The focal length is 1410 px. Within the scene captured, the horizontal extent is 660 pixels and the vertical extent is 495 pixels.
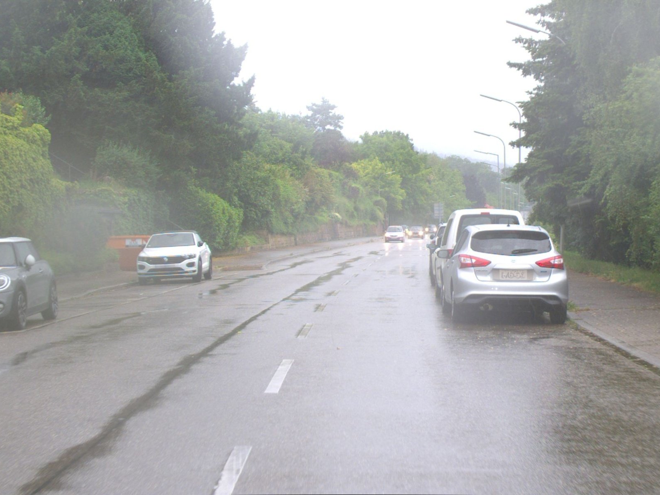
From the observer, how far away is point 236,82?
220 ft

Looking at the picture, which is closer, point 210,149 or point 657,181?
point 657,181

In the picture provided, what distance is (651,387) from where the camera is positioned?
1300cm

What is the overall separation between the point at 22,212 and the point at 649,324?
20359 millimetres

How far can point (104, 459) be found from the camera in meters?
9.07

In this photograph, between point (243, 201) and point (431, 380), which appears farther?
point (243, 201)

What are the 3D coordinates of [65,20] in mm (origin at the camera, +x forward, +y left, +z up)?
(62901, 11759, 10043)

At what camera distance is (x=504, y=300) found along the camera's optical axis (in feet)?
69.9

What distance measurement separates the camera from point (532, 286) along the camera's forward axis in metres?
21.0

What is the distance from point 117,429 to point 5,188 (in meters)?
31.0

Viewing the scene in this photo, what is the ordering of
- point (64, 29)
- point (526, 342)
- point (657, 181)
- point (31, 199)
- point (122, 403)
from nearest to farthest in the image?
point (122, 403), point (526, 342), point (657, 181), point (31, 199), point (64, 29)

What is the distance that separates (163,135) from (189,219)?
4.06 metres

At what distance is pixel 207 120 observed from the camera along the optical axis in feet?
208

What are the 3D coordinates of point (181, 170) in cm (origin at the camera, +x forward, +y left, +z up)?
(6284, 659, 338)

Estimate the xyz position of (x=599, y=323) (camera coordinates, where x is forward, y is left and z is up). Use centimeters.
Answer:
(2065, -395, -111)

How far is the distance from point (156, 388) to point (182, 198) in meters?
51.3

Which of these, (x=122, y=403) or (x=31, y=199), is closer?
(x=122, y=403)

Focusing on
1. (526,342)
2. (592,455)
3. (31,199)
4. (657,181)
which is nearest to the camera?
(592,455)

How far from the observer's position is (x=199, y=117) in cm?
6351

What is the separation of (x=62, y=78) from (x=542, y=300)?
43.2m

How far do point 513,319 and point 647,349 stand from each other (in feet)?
15.3

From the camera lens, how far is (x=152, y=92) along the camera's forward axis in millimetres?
63524

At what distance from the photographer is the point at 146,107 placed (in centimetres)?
6203
